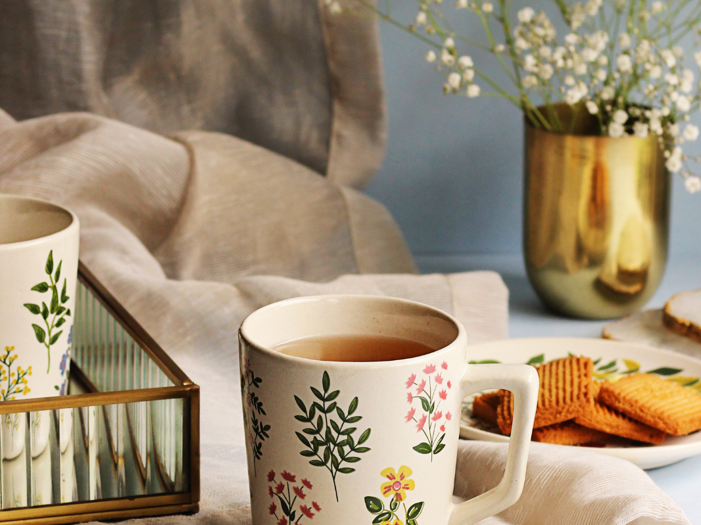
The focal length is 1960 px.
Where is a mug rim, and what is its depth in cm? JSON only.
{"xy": [355, 299], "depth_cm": 79.6}
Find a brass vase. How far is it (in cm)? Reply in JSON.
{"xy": [594, 220], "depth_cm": 118.7}
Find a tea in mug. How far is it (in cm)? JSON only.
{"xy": [354, 349], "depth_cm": 78.3}
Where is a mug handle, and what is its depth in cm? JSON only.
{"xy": [517, 439], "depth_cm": 76.7}
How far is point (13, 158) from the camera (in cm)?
126.7
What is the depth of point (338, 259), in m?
1.297
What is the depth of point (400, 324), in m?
0.787
